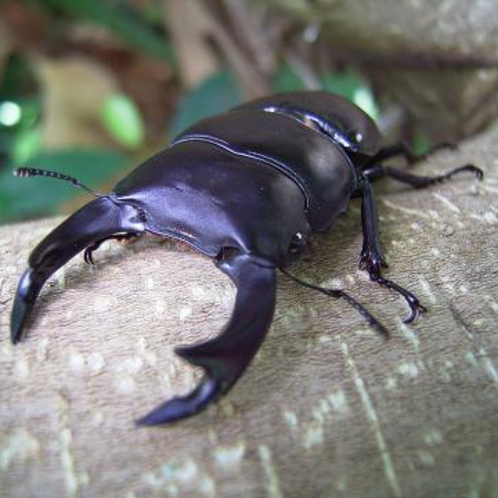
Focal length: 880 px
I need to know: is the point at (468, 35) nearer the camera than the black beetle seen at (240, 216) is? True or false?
false
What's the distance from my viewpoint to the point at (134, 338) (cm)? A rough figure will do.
approx. 10 cm
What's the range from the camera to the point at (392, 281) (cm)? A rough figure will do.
approx. 11 cm
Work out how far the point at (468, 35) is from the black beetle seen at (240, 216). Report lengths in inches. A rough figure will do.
approx. 3 in
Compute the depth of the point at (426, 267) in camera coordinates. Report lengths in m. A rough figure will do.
approx. 0.11 m
